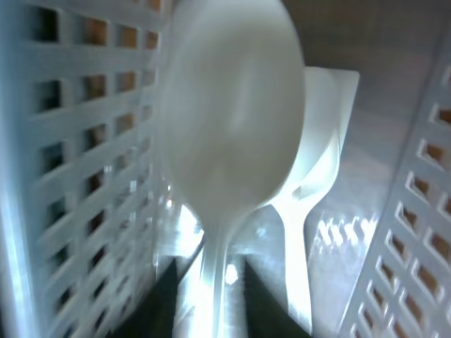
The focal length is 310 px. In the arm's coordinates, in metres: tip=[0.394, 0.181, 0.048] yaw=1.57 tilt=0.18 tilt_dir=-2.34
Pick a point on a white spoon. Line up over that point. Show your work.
White spoon: at (229, 104)
Spot straight below the gripper: (219, 209)
Offset right in the picture ~ 0.004 m
Offset up in the picture ~ 0.048 m
Picture right, in the arm's axes = (cos(yaw), sin(yaw)) = (cos(1.57), sin(1.57)) = (0.001, 1.000)
Picture up, in the arm's axes = (-sin(yaw), cos(yaw)) = (-1.000, 0.001)
Move = offset right * picture right + offset up * picture up = 0.004 * (0.001, 1.000) + 0.048 * (-1.000, 0.001) = (-0.048, 0.004) m
Target = tip + move = (0.394, 0.181) + (-0.048, 0.004) = (0.346, 0.185) m
Length of the move = sqrt((-0.048)**2 + 0.004**2) = 0.048 m
Lined up already (within 0.02 m)? 0.048 >= 0.02, so no
